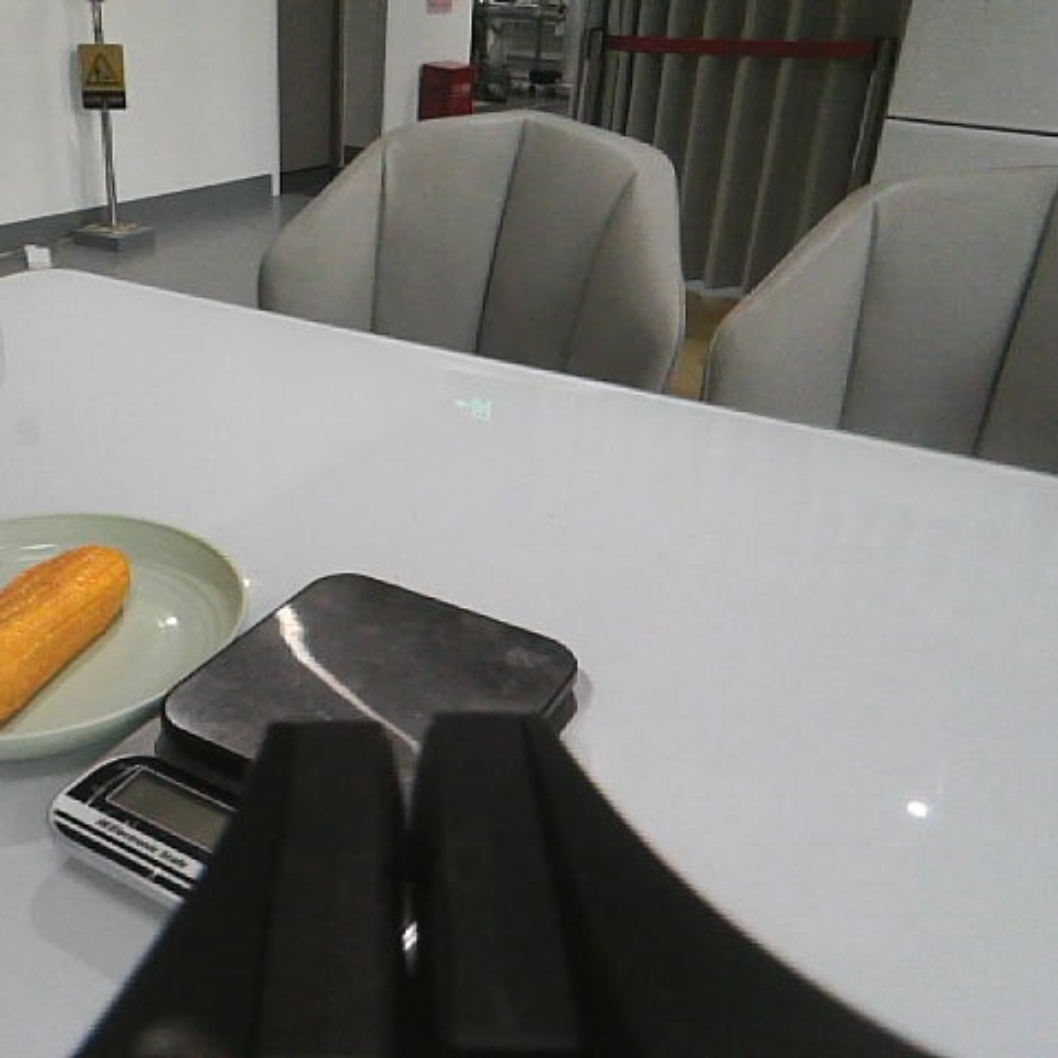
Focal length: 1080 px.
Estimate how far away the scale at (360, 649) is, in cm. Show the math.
True size ≈ 21.1 cm
Opposite edges: (53, 831), (506, 624)
Apparent size = √((506 − 53)² + (831 − 624)²) = 498 px
Depth = focal length × true size / apparent size = 1080 × 21.1 / 498 = 45.8 cm
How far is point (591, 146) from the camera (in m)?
1.189
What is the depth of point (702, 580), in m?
0.618
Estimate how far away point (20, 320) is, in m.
1.021
